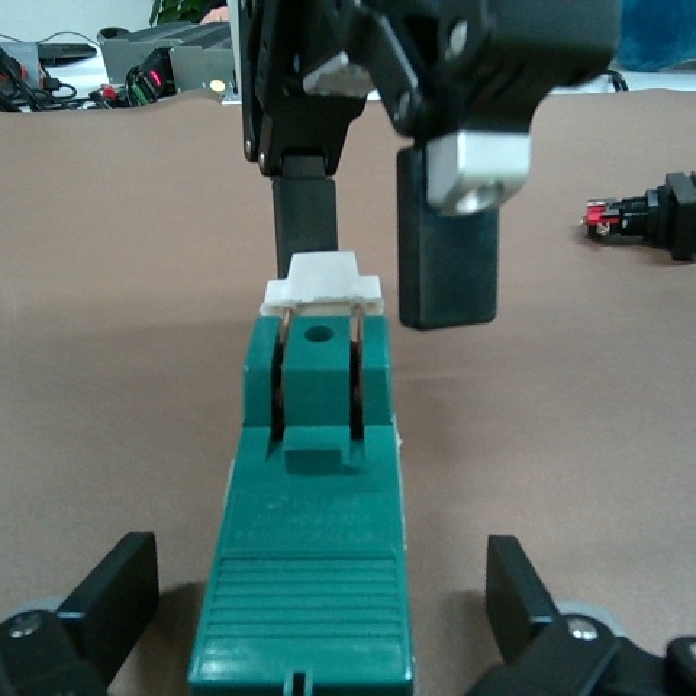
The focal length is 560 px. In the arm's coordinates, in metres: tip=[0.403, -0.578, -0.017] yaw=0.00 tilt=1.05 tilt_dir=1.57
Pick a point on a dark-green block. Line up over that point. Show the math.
Dark-green block: at (311, 551)
Where the gripper would land: (321, 566)
Gap right in the image ~ 0.001 m
Gap up in the image ~ -0.022 m (measured parallel to the ground, though from here the point appears above the landing spot)
Image right, in the arm's axes = (cos(yaw), sin(yaw)) = (cos(0.00), sin(0.00)) = (1.000, 0.000)
Image up, in the arm's axes = (-sin(yaw), cos(yaw)) = (0.000, 1.000)
Move = gap right * image right + gap up * image up = 0.001 * (1.000, 0.000) + (-0.022) * (0.000, 1.000) = (0.001, -0.022) m
New position = tip + move = (0.403, -0.578) + (0.001, -0.022) = (0.404, -0.600) m
Distance to move = sqrt(0.001**2 + (-0.022)**2) = 0.022 m
Lined up to begin with (within 0.02 m)? 0.022 >= 0.02, so no
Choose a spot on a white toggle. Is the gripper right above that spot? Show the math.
White toggle: at (319, 280)
Where the gripper would land: (321, 566)
Gap right in the image ~ 0.000 m
Gap up in the image ~ 0.066 m
Image right, in the arm's axes = (cos(yaw), sin(yaw)) = (cos(0.00), sin(0.00)) = (1.000, 0.000)
Image up, in the arm's axes = (-sin(yaw), cos(yaw)) = (0.000, 1.000)
Move = gap right * image right + gap up * image up = 0.000 * (1.000, 0.000) + 0.066 * (0.000, 1.000) = (0.000, 0.066) m
New position = tip + move = (0.403, -0.578) + (0.000, 0.066) = (0.403, -0.512) m
Distance to move = sqrt(0.000**2 + 0.066**2) = 0.066 m
Lined up (within 0.02 m)? 0.066 >= 0.02, so no
